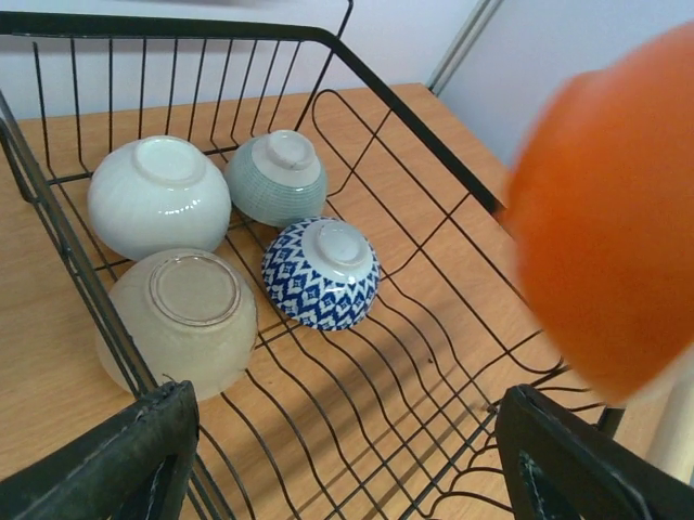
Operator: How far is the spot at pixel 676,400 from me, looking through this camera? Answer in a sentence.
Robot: The distance from the camera to the spot at pixel 676,400 is 247 millimetres.
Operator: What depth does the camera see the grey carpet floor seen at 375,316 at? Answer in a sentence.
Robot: I don't see any grey carpet floor in this image.
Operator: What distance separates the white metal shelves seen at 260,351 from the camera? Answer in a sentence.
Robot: I can't spot any white metal shelves.
